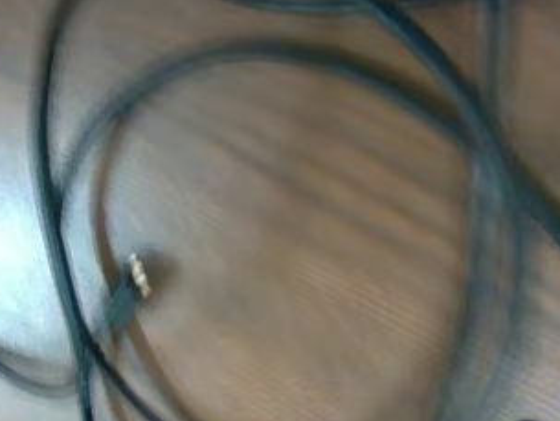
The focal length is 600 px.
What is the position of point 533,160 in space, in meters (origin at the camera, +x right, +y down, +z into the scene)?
(0.072, -0.014, 0.179)

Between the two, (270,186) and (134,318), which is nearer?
(270,186)

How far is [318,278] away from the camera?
0.679ft

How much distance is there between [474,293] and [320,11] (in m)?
0.100

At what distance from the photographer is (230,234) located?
0.216m

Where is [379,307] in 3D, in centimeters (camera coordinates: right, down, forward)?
(3.2, 3.2, 20.1)

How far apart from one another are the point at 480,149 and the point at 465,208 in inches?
0.71

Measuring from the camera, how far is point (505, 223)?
0.184m

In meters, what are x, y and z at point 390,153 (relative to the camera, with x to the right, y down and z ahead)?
(0.034, -0.018, 0.192)

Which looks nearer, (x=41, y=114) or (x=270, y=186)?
(x=270, y=186)

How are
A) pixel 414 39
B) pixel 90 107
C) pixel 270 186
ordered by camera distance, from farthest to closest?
pixel 90 107 → pixel 270 186 → pixel 414 39

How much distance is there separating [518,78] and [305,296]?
95 millimetres

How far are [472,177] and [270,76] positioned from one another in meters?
0.072

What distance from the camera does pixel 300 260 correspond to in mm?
208

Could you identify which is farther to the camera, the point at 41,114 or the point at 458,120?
the point at 41,114

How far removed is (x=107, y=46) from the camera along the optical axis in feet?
0.726

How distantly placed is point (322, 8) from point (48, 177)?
129mm

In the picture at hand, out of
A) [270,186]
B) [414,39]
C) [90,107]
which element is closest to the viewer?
[414,39]

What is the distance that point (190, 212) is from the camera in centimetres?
22.0

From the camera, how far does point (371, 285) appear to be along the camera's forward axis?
201 mm

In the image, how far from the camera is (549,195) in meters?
0.179

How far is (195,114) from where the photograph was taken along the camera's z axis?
0.213 meters

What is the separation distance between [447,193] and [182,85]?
9.7 centimetres
